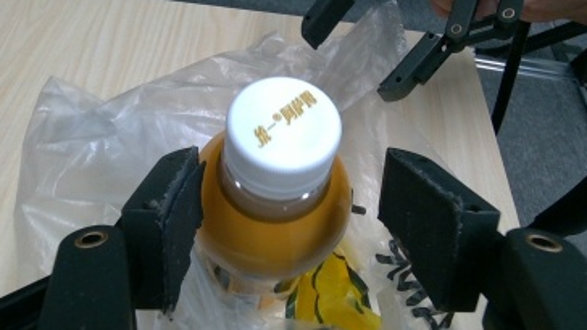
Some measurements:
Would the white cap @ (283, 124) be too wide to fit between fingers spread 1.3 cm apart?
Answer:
yep
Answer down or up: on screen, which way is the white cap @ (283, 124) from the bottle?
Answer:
up
